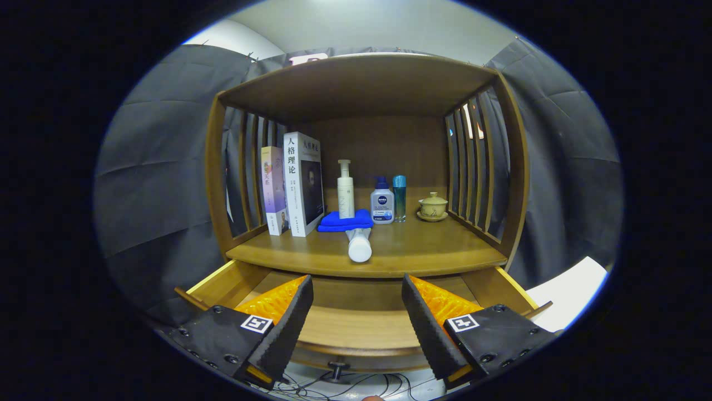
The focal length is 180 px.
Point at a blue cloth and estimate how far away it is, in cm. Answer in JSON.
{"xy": [332, 224], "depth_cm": 43.5}
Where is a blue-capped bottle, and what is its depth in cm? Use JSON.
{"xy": [381, 195], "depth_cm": 45.9}
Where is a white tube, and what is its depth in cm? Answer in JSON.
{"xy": [359, 245], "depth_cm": 27.5}
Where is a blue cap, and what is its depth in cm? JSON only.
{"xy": [399, 180], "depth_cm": 46.4}
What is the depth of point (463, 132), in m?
0.375
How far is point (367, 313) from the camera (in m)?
0.285
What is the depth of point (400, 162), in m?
0.548
